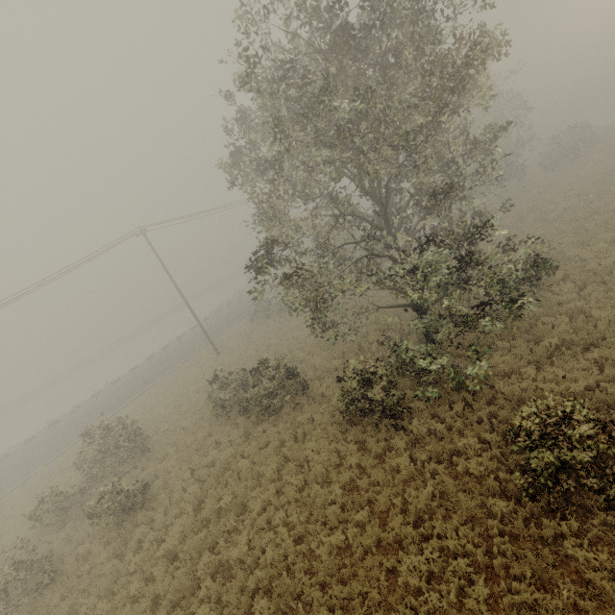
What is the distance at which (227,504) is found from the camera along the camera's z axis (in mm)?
11594

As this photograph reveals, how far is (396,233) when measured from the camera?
1264 cm

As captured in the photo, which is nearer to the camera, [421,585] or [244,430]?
[421,585]

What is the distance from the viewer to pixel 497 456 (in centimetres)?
905

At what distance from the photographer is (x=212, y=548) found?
35.0 ft

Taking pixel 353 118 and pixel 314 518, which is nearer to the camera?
pixel 353 118

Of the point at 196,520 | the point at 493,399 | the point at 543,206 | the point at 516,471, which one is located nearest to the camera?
the point at 516,471

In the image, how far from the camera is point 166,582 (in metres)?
9.78

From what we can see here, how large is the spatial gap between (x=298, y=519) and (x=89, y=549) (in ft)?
33.4

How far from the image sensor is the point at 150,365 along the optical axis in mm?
34406

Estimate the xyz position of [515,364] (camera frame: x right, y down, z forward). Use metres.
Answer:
(7.77, 2.14, 11.48)

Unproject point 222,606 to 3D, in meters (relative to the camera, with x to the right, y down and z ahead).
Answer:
(-2.43, 8.56, 8.79)

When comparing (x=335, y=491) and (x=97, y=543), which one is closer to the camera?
(x=335, y=491)

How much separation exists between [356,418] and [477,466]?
4625 mm

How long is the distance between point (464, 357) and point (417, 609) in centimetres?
897

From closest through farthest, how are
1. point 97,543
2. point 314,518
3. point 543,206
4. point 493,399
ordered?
point 314,518
point 493,399
point 97,543
point 543,206

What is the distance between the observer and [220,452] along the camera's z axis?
1482cm

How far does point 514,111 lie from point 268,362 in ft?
101

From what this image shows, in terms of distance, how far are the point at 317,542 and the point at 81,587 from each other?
9.49 m

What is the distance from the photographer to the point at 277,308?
94.2 feet
